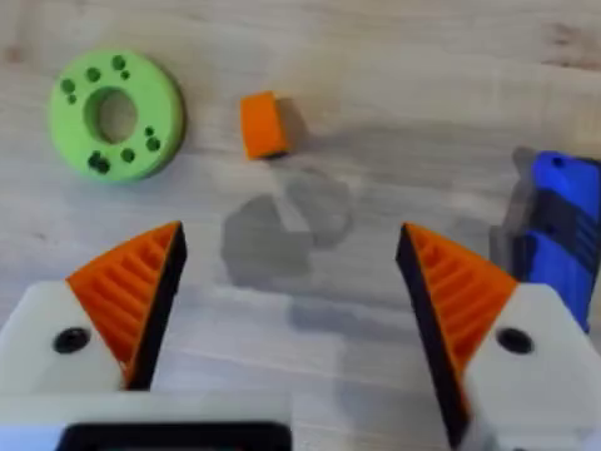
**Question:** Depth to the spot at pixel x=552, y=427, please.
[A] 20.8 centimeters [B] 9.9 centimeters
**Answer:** [B] 9.9 centimeters

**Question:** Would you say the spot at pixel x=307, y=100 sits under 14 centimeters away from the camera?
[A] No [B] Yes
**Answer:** [A] No

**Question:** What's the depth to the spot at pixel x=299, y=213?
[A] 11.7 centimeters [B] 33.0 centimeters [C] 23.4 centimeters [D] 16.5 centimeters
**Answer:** [B] 33.0 centimeters

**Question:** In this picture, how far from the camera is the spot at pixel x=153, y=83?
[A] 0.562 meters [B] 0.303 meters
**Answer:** [B] 0.303 meters

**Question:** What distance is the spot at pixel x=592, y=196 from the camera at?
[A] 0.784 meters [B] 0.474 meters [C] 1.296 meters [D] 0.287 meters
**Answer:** [D] 0.287 meters

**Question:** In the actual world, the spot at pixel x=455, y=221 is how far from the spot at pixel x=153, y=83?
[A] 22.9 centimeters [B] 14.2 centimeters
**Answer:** [A] 22.9 centimeters

